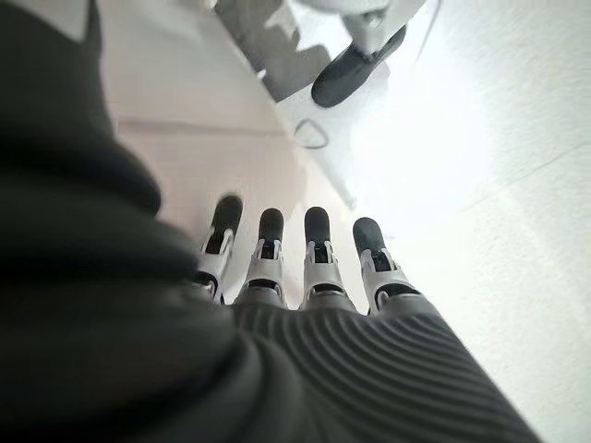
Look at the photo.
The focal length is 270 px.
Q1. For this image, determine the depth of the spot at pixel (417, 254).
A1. 54.9 cm

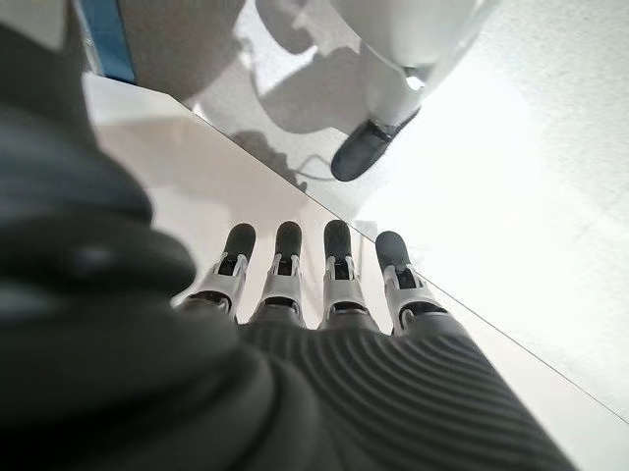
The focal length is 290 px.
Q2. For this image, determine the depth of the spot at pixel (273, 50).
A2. 49.2 cm

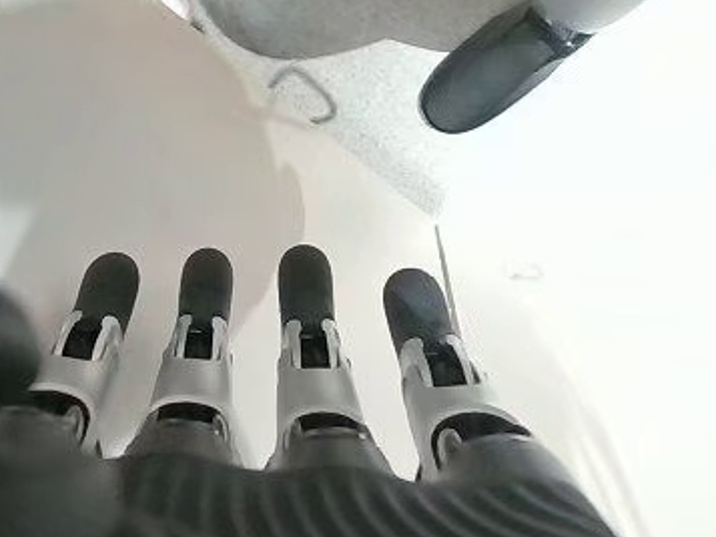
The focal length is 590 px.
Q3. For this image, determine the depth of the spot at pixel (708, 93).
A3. 54.3 cm

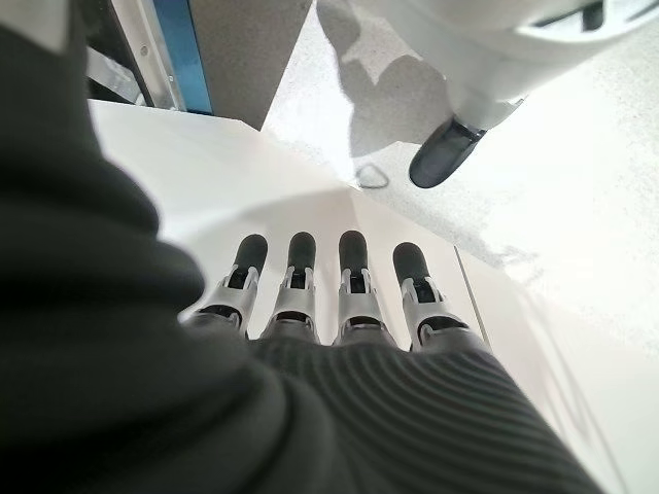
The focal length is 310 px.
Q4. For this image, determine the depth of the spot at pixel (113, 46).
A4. 31.9 cm

